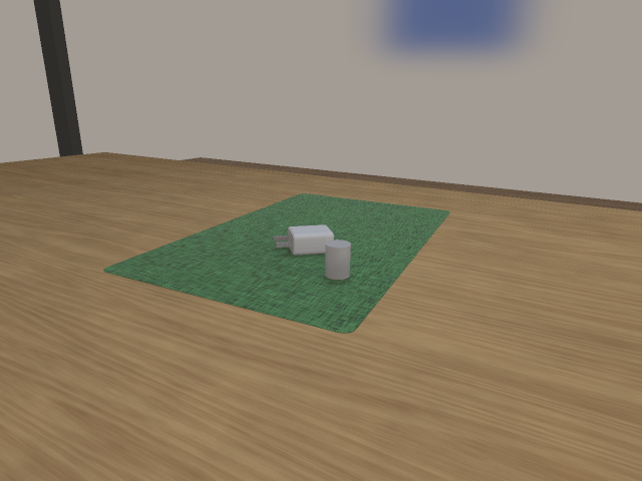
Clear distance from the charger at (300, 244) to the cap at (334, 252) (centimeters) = 4.5 cm
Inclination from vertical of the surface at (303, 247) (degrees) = 1 degree
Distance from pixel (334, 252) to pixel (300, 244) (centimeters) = 7.0 cm
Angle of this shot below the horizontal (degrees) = 18 degrees
